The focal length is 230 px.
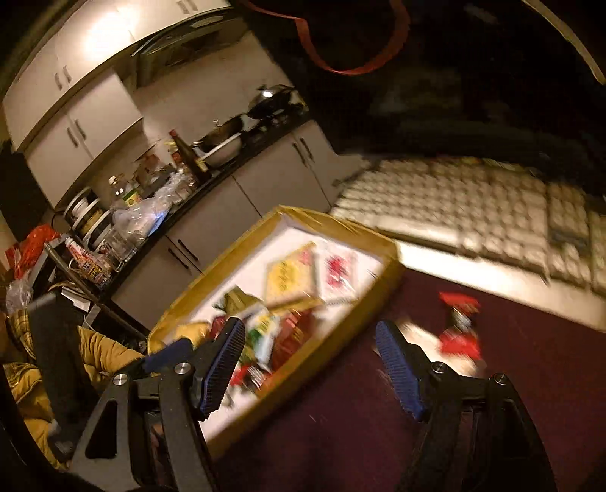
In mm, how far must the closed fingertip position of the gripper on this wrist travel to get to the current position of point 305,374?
86

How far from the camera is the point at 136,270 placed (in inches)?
30.47

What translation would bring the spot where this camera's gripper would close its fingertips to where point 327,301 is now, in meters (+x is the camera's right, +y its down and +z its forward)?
(0.019, 0.008, 0.124)

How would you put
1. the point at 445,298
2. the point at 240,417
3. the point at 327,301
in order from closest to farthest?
the point at 240,417 < the point at 445,298 < the point at 327,301

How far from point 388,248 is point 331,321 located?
96 mm

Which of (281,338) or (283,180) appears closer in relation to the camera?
(281,338)

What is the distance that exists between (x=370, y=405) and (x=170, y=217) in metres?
0.940

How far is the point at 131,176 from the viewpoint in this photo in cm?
100.4

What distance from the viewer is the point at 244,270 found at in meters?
0.368

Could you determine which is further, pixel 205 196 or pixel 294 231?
pixel 205 196

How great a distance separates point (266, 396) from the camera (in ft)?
0.545

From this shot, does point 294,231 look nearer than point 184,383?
No

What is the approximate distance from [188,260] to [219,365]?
3.162 feet

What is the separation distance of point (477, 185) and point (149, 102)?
1595mm

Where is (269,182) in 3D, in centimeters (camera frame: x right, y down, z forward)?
(-18.4, -36.5, 105.6)

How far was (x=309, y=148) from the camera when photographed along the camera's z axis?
1.135m

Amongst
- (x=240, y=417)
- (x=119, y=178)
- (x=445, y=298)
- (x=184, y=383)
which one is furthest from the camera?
(x=119, y=178)

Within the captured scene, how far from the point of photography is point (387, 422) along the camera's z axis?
0.475 ft

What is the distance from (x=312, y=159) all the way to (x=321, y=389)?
117.2cm

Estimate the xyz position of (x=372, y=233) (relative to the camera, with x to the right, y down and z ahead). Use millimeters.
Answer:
(68, -28, 243)

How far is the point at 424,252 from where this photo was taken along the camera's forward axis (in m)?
0.238

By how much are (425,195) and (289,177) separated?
0.951 m

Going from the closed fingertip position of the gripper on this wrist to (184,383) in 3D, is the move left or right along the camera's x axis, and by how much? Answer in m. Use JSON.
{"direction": "left", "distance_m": 0.044}

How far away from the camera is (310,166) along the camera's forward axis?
3.837 ft

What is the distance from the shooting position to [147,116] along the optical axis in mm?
941

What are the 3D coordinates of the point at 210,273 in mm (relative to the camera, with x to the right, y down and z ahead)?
(-154, 20, 343)

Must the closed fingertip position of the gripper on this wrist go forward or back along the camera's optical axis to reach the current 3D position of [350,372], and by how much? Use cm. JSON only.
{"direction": "forward", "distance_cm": 6.1}
